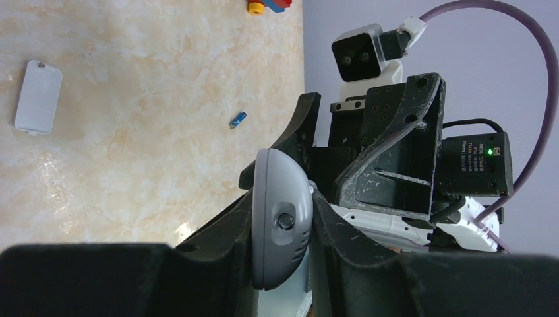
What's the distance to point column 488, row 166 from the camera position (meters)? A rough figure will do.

0.23 m

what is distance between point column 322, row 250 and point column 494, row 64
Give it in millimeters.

766 mm

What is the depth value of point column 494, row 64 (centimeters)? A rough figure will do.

64 cm

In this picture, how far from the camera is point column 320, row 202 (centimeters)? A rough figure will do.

12 cm

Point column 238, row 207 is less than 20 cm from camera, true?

yes

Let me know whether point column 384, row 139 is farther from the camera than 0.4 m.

no

